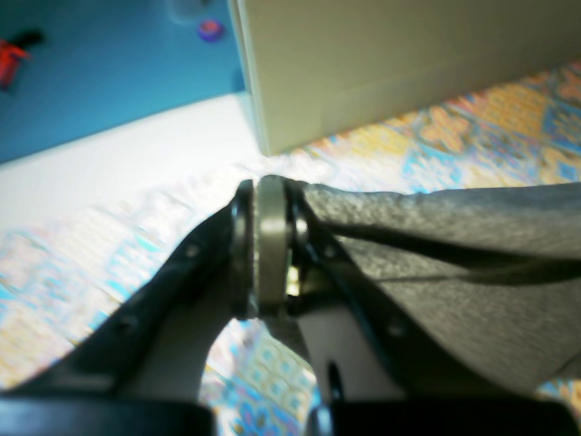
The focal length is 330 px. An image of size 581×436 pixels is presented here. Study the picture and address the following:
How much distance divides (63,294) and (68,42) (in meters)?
0.666

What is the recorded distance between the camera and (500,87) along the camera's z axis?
59.5cm

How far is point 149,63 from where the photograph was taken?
0.718 meters

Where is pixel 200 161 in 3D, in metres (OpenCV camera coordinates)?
(-0.165, -0.103, 0.591)

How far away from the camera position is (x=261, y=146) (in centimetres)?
57.9

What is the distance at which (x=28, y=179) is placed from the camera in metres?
0.618

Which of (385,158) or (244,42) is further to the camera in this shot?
(385,158)

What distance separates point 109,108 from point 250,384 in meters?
0.613

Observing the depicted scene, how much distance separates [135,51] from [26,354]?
65.5cm

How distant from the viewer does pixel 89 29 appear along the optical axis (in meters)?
0.796

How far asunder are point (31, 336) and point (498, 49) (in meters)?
0.840

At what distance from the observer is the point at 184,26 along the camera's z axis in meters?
0.756

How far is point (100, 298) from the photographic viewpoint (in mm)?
489

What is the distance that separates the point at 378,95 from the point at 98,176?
520mm

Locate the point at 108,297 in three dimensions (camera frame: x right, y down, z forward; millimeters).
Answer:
(-283, 123, 488)

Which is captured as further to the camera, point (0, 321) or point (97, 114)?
point (97, 114)

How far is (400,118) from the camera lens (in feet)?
1.933

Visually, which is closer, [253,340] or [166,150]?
[253,340]

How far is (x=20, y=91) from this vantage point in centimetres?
73.5

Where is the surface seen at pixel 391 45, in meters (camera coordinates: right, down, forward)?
(0.139, -0.238, 0.466)

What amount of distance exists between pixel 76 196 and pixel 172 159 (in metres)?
0.190
